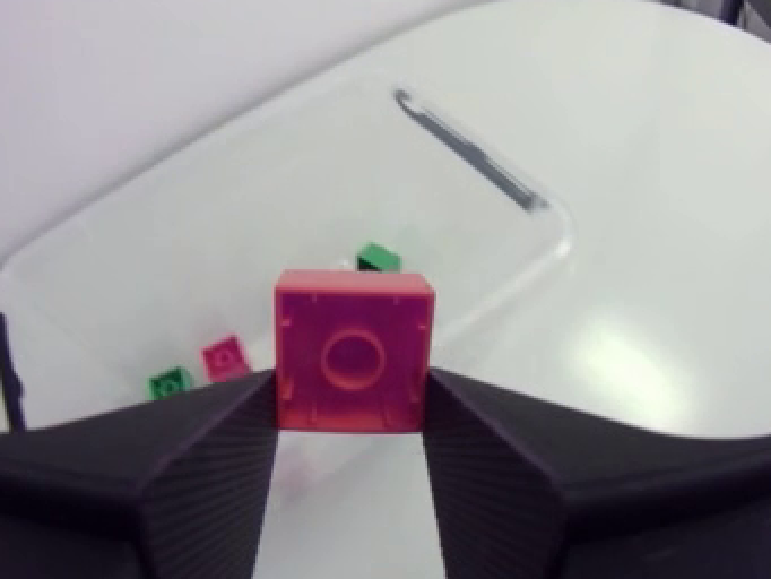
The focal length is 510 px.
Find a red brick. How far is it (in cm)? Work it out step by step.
Position in the image: (353, 347)
Edge pixels: (353, 272), (353, 430)
Apparent size = 430 − 272 = 158 px
Actual size ≈ 3.3 cm
Distance from the camera = focal length × actual size / apparent size = 510 × 3.3 / 158 = 10.7 cm
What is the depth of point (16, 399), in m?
0.201
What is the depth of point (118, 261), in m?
0.299
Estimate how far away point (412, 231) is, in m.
0.421
